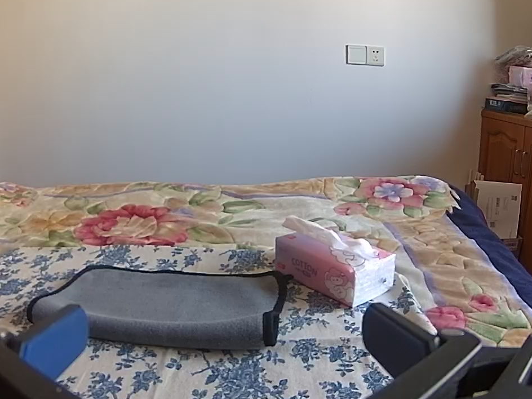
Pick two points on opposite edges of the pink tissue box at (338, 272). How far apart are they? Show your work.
True size ≈ 17.4 cm
Endpoints: (275, 260), (393, 283)
Size in pixels = √((393 - 275)² + (283 - 260)²) = 120 px
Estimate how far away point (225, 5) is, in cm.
165.6
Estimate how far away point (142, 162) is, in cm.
189.6
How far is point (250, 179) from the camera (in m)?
1.86
